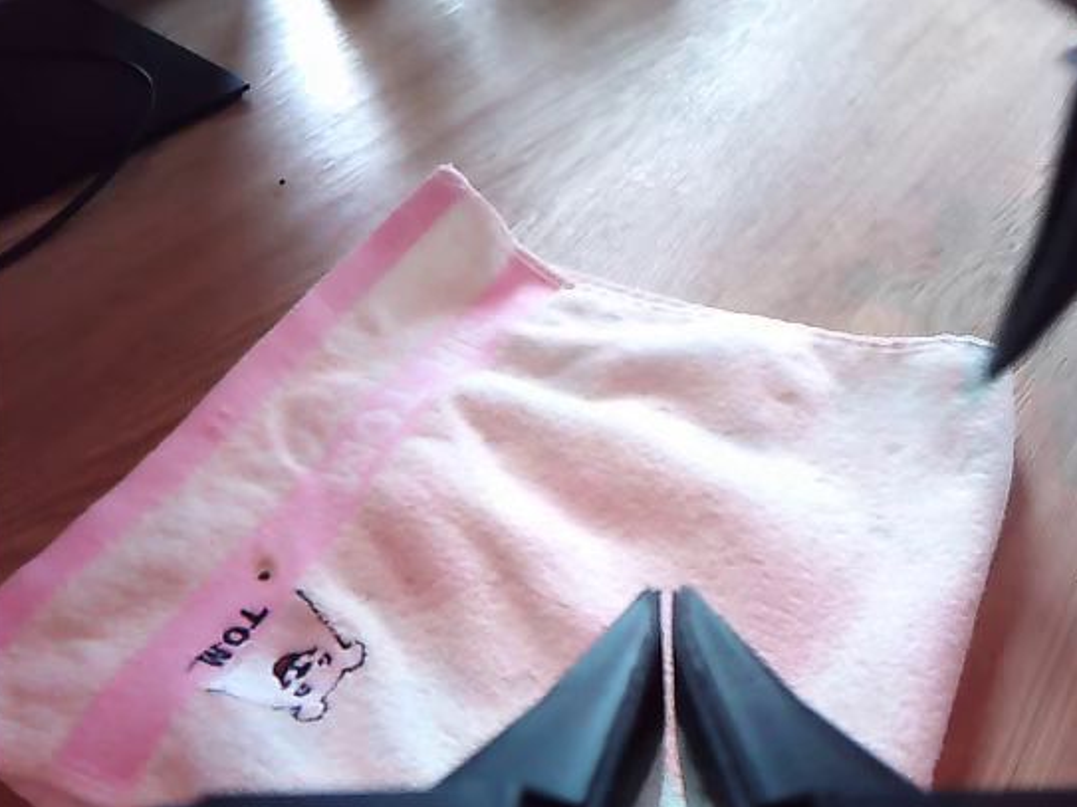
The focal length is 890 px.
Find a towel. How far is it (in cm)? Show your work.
Location: (475, 445)
Opposite edges: (73, 523), (1011, 451)
Span in the image = sqrt((1011 - 73)^2 + (523 - 451)^2) = 941 px
Physical span: about 27.3 cm
Distance = focal length * physical span / span in the image = 890 * 27.3 / 941 = 25.8 cm
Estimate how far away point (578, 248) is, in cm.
35.6
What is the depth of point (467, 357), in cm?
30.3
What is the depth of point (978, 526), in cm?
26.1
